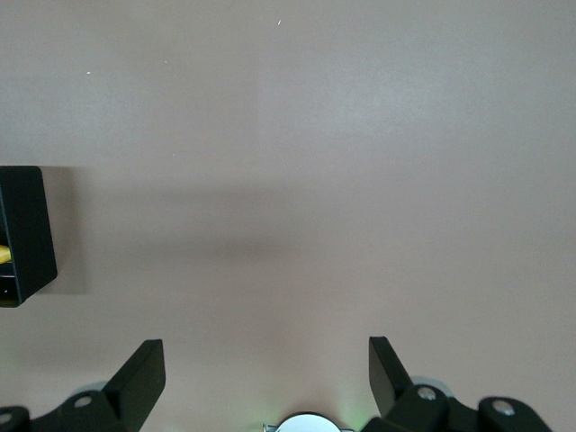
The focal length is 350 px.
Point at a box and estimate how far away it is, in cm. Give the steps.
Pixel: (26, 229)
Opposite edges: (28, 166), (28, 297)
Apparent size = 297 - 166 = 131 px
Actual size ≈ 23.0 cm
Depth = focal length × actual size / apparent size = 350 × 23.0 / 131 = 61.5 cm
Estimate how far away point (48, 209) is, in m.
0.655
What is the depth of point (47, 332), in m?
0.717
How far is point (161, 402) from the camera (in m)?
0.735
